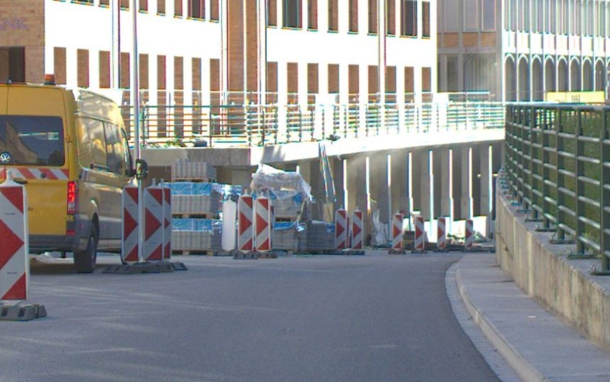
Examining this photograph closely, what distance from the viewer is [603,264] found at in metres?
19.2

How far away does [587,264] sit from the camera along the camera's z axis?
63.8 feet

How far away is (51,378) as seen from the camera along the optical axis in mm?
15481

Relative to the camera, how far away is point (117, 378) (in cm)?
1566

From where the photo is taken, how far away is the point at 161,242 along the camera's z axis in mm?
32766

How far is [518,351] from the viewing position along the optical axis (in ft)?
59.7
